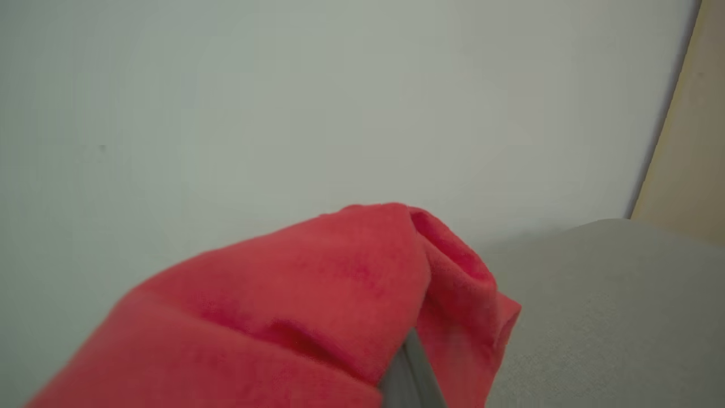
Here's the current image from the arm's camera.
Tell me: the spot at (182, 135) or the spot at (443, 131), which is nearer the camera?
the spot at (182, 135)
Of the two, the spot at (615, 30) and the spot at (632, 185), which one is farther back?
the spot at (632, 185)
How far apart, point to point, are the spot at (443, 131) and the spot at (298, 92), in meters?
approximately 0.272 meters
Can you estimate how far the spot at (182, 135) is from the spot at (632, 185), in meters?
approximately 1.087 meters
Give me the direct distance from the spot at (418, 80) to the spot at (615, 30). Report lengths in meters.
approximately 0.480 meters
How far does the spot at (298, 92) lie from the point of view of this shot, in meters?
approximately 0.428 meters
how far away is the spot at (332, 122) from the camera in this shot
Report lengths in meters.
approximately 0.458 meters
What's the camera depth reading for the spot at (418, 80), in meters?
approximately 0.473 meters
